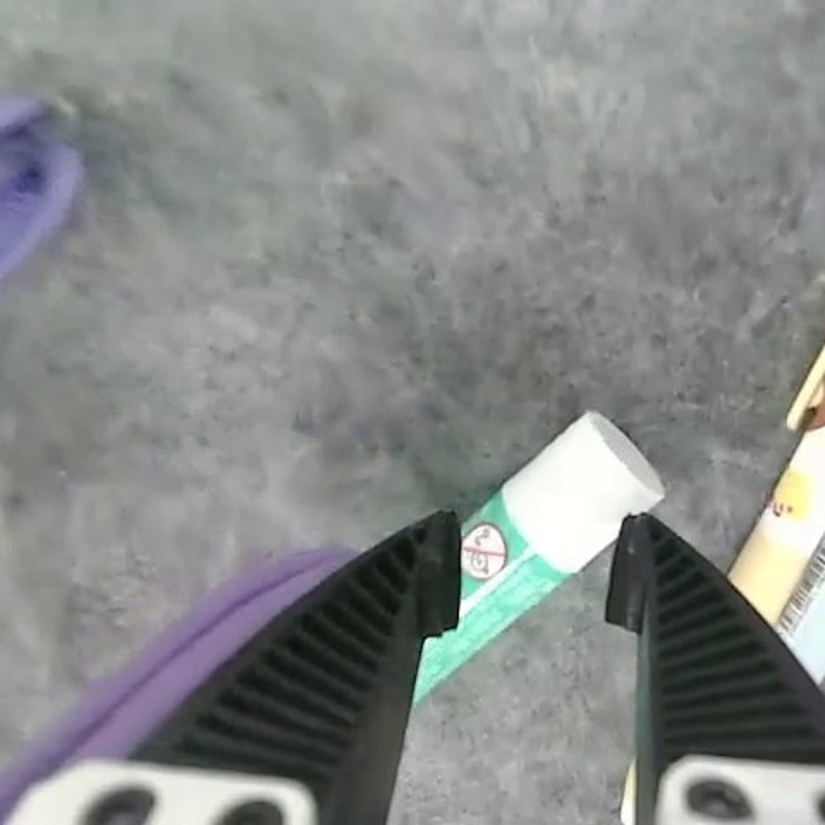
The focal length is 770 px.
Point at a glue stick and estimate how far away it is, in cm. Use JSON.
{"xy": [566, 499], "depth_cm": 13.0}
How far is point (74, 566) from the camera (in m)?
0.159
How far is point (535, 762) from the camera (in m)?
0.156
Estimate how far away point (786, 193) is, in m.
0.130
